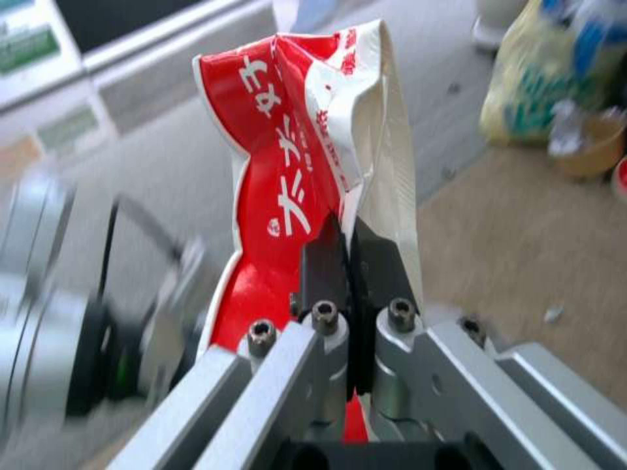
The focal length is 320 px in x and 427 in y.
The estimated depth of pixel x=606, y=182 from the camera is 73.2 cm.
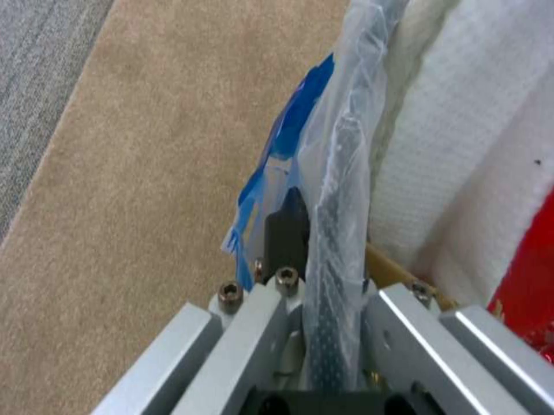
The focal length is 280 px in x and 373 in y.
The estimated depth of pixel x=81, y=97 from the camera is 45.9 cm.
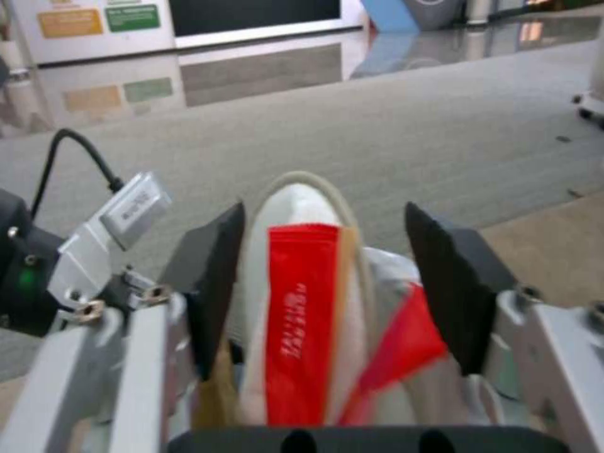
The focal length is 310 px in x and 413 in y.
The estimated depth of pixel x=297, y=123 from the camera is 183.0 cm.
